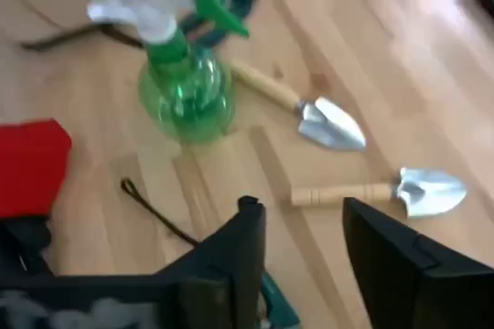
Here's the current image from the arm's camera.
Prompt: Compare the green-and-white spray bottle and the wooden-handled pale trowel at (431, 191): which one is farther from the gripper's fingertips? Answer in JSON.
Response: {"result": "wooden-handled pale trowel"}

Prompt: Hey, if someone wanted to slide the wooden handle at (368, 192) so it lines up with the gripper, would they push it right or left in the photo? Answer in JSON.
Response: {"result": "left"}

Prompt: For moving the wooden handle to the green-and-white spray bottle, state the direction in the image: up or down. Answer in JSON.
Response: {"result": "up"}

